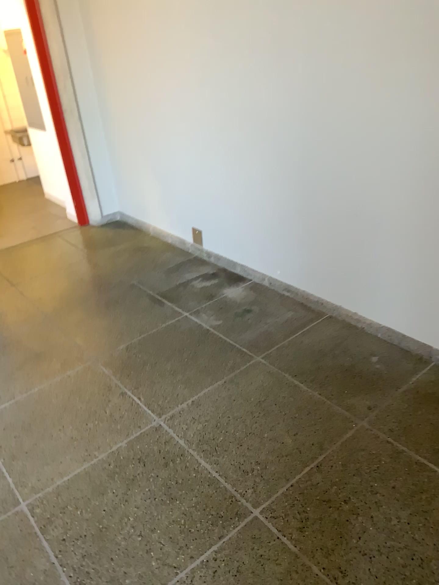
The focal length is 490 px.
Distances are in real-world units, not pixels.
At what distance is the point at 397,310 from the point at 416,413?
62 centimetres

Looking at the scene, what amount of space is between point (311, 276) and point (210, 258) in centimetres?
102

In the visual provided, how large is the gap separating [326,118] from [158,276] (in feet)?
5.84

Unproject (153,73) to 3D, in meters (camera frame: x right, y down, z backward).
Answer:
(-0.48, -1.58, -3.60)

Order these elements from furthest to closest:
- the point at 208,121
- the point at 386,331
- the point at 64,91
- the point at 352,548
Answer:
the point at 64,91 > the point at 208,121 > the point at 386,331 > the point at 352,548

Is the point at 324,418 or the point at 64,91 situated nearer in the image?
the point at 324,418

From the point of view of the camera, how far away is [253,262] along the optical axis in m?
3.49

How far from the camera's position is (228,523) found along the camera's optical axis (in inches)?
73.4

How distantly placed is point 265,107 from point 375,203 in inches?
35.3

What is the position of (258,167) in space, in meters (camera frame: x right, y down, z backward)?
(0.25, -0.76, -3.11)

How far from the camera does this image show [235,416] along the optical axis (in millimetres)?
2367

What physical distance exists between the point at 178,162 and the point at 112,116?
1044 mm

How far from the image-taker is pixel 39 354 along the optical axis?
2977 mm

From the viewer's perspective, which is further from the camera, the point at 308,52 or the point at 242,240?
the point at 242,240

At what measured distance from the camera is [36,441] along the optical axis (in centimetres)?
233

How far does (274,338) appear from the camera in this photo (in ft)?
9.51

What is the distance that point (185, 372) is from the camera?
2705 mm

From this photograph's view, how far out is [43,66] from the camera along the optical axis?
418 cm

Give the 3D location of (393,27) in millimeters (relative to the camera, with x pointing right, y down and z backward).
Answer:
(762, -1129, -2119)

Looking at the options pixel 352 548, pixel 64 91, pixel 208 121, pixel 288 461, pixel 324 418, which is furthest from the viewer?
pixel 64 91

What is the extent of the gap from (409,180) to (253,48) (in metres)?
1.20

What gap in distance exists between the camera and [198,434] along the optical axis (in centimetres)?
228

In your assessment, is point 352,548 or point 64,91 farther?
point 64,91
